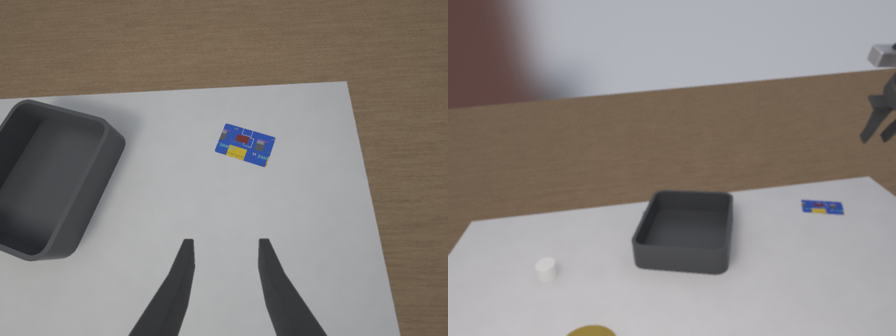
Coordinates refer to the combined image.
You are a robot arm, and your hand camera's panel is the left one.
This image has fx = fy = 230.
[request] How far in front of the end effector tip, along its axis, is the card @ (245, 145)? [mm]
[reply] approximately 268 millimetres
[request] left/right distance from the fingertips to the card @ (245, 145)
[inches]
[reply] right by 1.3 inches
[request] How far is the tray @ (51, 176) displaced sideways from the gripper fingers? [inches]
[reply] left by 11.1 inches
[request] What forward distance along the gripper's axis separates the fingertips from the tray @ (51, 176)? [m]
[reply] approximately 0.258 metres
